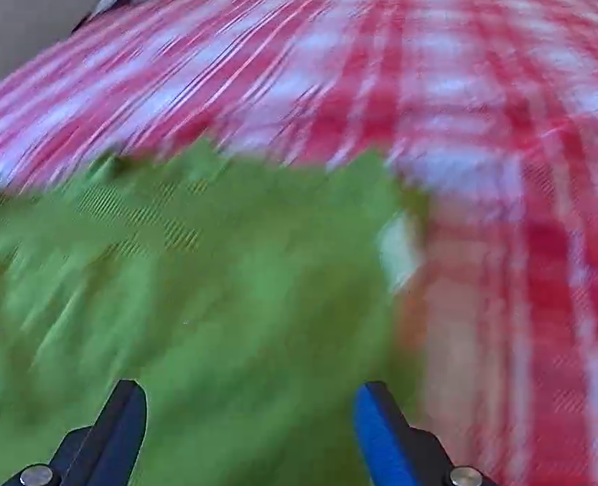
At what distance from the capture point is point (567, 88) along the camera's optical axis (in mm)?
378

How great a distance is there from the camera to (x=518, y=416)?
16.2 cm

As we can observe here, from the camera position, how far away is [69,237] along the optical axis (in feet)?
0.95

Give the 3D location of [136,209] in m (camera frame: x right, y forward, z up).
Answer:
(-0.117, 0.303, 0.025)

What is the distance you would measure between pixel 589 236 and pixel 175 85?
0.48 metres

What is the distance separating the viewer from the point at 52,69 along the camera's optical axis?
0.82 meters

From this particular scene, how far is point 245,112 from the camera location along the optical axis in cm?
40.7

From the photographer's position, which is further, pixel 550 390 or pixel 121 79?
pixel 121 79

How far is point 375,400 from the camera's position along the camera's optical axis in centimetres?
10.3

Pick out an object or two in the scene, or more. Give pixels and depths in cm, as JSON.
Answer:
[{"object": "sweater", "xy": [136, 326], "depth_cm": 20.1}]

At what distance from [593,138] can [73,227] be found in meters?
0.43

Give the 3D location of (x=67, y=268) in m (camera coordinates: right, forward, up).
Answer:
(-0.147, 0.254, -0.015)

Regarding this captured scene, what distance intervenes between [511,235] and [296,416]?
6.67 inches

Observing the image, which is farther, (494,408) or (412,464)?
(494,408)

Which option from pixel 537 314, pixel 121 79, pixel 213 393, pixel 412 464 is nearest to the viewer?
pixel 412 464

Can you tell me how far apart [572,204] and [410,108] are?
0.17 metres

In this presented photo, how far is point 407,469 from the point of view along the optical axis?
77 mm

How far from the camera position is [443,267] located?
0.23m
